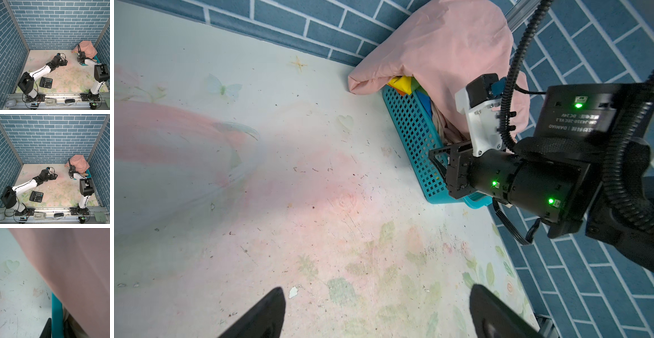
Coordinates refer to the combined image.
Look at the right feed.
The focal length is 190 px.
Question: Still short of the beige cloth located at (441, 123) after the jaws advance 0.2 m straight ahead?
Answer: Yes.

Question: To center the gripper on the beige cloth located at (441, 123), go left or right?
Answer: Right, that's it.

